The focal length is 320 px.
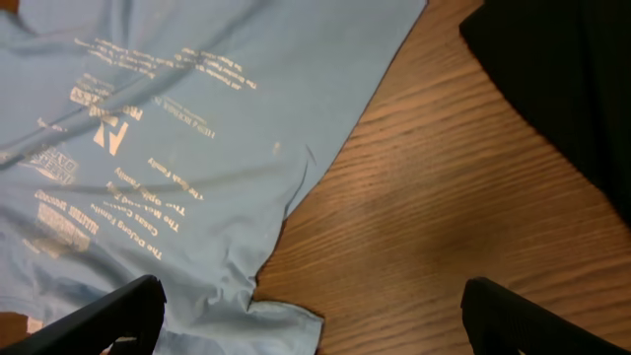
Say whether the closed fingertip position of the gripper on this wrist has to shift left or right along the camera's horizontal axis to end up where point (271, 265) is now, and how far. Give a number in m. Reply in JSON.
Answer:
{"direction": "left", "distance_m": 0.039}

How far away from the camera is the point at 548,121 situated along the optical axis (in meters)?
0.227

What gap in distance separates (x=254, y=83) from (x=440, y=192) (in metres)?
0.193

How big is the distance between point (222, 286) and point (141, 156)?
16.6 cm

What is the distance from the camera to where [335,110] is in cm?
27.9

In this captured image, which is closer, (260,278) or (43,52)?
(260,278)

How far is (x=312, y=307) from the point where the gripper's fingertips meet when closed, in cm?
21.5

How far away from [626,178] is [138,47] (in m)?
0.445

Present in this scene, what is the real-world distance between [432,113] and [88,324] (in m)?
0.250

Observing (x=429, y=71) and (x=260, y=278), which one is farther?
(x=260, y=278)

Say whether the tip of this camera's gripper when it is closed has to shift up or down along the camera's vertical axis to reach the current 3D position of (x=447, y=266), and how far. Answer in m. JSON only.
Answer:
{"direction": "down", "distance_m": 0.038}

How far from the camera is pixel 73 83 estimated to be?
14.88 inches

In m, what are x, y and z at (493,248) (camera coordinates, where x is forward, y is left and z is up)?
(0.244, -0.139, -0.056)

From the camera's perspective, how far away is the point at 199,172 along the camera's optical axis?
325 mm

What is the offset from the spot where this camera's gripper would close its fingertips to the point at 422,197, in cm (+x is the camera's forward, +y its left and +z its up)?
(16.4, -8.9, 1.7)

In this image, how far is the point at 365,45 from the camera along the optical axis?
27.0 centimetres

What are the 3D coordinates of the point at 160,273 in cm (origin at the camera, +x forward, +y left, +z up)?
(34.5, 16.5, -10.6)

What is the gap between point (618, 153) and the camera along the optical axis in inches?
8.41

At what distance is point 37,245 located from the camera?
15.93 inches

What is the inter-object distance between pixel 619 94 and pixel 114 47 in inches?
18.12

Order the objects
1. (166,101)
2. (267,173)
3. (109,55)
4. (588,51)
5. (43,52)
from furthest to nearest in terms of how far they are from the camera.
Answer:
(43,52) → (109,55) → (166,101) → (267,173) → (588,51)

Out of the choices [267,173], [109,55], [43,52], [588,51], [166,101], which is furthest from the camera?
[43,52]

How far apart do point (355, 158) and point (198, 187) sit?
0.164 m

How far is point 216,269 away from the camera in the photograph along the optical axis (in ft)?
1.058

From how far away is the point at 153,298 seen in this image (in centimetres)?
8.9

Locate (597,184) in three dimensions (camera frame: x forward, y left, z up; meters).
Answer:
(0.220, -0.198, -0.006)
